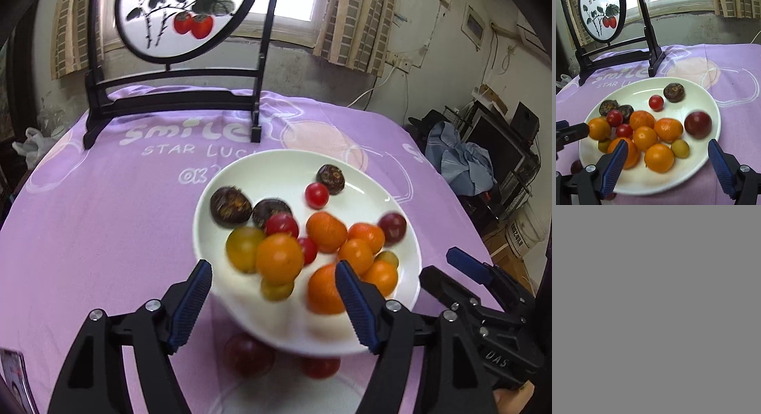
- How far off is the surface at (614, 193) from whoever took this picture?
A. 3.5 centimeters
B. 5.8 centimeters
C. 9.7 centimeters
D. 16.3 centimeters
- D.
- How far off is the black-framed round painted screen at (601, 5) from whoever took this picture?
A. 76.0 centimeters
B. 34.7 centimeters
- B.
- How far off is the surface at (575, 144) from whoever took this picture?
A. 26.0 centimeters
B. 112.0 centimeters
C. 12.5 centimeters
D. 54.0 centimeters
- A.
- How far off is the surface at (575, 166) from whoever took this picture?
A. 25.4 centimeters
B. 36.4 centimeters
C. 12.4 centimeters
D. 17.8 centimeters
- D.
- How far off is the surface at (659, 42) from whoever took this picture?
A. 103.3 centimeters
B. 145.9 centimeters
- A.
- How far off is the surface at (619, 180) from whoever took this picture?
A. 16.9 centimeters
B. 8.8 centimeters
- A.
